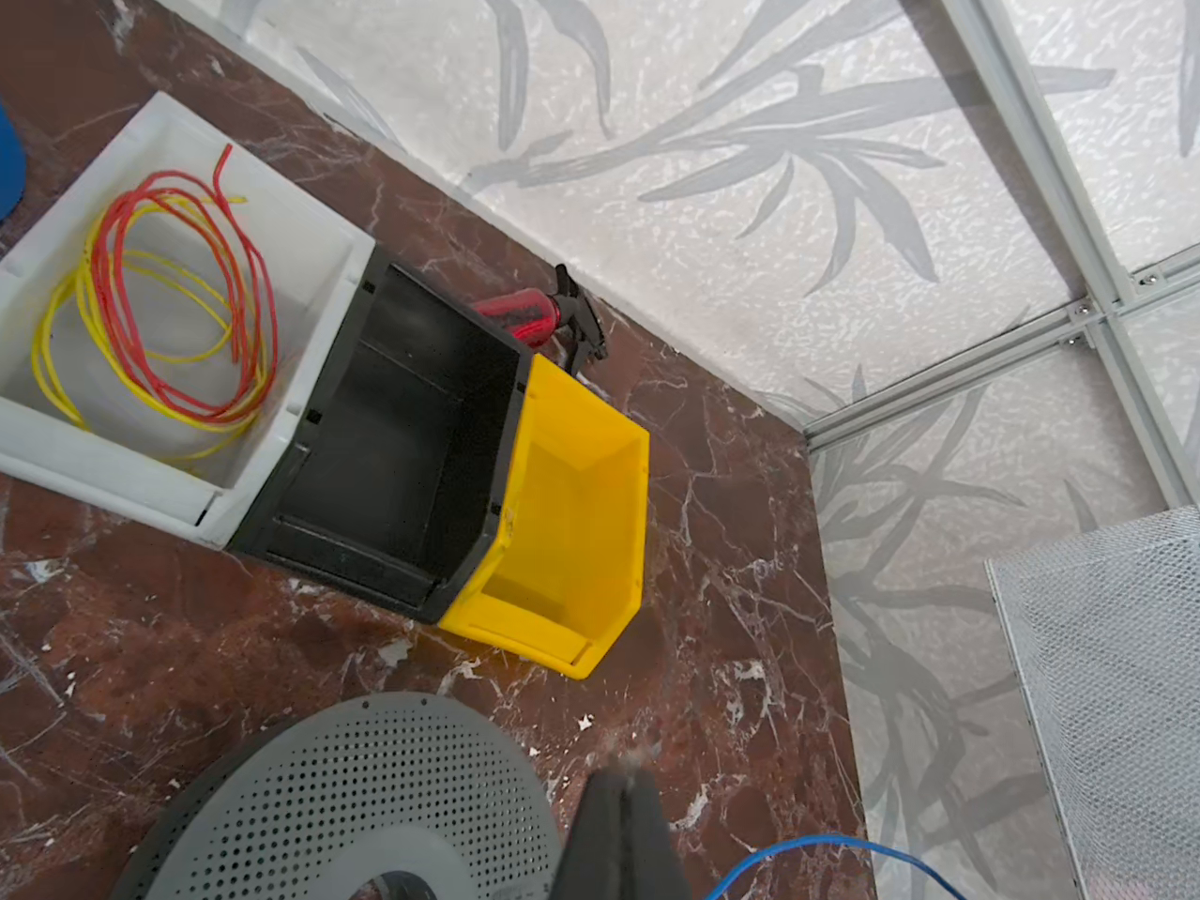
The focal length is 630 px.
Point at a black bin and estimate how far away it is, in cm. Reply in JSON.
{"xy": [372, 514], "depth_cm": 40.6}
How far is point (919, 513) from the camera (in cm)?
82.7
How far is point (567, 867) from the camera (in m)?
0.07
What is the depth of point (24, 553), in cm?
28.6
